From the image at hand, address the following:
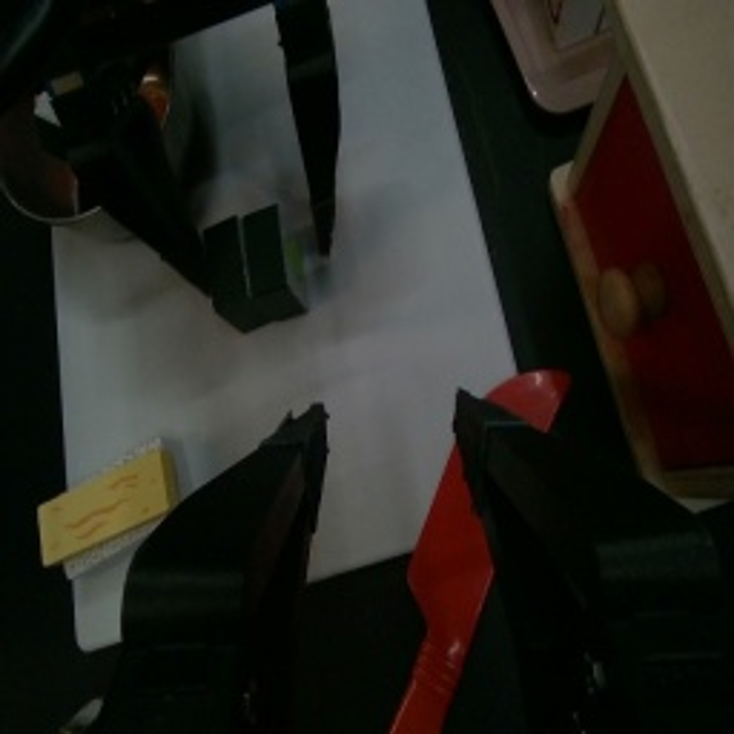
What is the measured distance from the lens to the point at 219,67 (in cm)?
31.4

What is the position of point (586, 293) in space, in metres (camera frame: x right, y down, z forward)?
(0.116, -0.030, 0.236)

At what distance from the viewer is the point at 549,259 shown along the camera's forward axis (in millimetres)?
251

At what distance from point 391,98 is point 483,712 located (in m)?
0.267

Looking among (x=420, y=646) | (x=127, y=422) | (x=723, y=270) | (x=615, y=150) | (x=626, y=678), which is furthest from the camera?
(x=127, y=422)

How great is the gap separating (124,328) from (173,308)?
0.117 feet

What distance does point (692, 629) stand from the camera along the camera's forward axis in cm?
6.9

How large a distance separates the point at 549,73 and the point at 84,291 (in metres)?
0.314

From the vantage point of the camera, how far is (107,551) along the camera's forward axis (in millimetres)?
248

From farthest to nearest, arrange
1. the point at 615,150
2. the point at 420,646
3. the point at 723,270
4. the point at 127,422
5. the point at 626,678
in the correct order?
1. the point at 127,422
2. the point at 420,646
3. the point at 615,150
4. the point at 723,270
5. the point at 626,678

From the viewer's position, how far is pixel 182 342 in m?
0.282

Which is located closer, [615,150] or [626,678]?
[626,678]

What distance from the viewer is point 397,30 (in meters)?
0.292

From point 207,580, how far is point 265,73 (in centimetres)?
29.7

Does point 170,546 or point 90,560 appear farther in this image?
point 90,560

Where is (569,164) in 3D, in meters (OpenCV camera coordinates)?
(0.112, -0.085, 0.248)

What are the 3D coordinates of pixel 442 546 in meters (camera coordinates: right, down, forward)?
(0.040, 0.069, 0.234)

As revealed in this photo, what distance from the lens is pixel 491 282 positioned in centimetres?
25.2

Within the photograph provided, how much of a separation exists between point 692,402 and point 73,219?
12.25 inches

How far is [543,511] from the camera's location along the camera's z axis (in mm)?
87

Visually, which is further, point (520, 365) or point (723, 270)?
point (520, 365)

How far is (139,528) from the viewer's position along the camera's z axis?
0.804 feet
